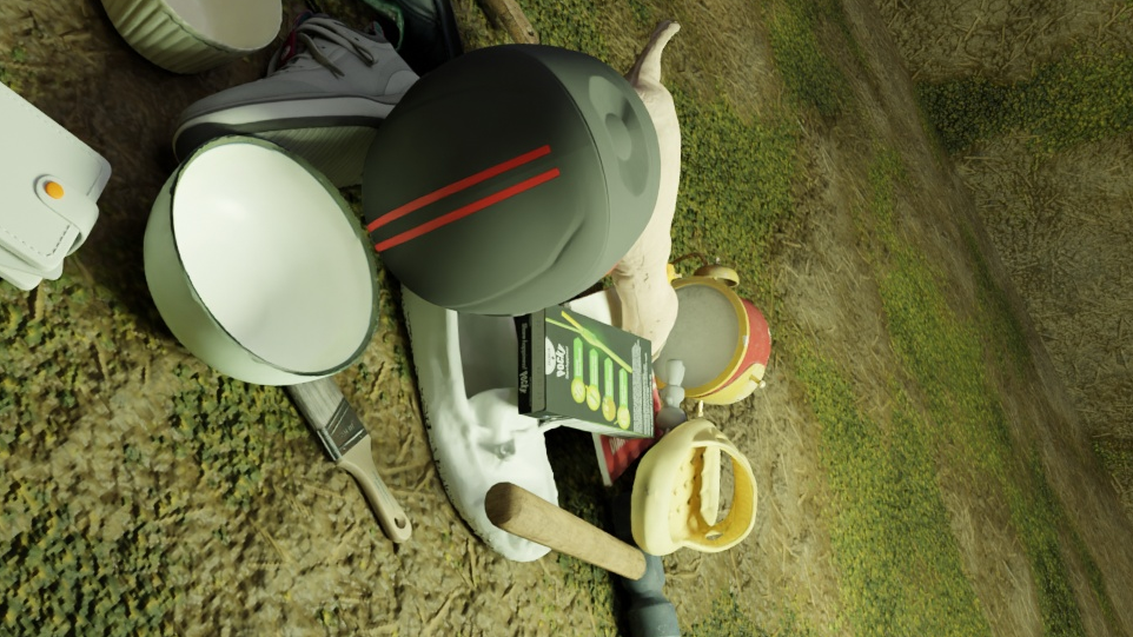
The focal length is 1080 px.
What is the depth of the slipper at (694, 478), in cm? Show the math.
Edges: (696, 417), (696, 551)
Real span across the view ~ 11.3 cm
Span in the image = 551 - 417 = 134 px
Depth = focal length * real span / span in the image = 1080 * 11.3 / 134 = 91.1 cm
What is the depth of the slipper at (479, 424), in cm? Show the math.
Edges: (456, 311), (514, 561)
Real span across the view ~ 19.2 cm
Span in the image = sqrt((514 - 456)**2 + (561 - 311)**2) = 257 px
Depth = focal length * real span / span in the image = 1080 * 19.2 / 257 = 80.7 cm
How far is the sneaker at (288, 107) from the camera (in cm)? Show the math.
Edges: (173, 150), (418, 77)
Real span across the view ~ 17.7 cm
Span in the image = sqrt((418 - 173)**2 + (150 - 77)**2) = 256 px
Depth = focal length * real span / span in the image = 1080 * 17.7 / 256 = 74.7 cm
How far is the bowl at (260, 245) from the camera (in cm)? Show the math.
Edges: (257, 138), (257, 384)
Real span across the view ~ 14.9 cm
Span in the image = 384 - 138 = 246 px
Depth = focal length * real span / span in the image = 1080 * 14.9 / 246 = 65.4 cm
